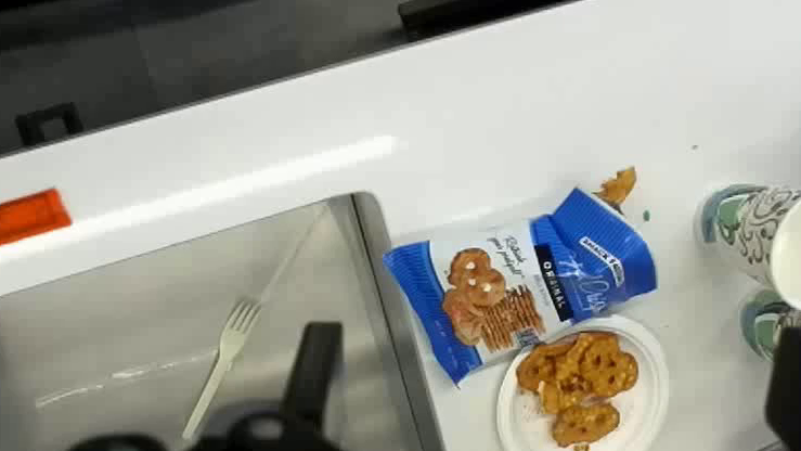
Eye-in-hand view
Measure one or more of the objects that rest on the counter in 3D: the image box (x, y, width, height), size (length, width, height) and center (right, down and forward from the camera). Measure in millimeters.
1. blue pretzel bag: [384, 189, 272, 194]; [159, 107, 74]; [83, 31, 573] mm

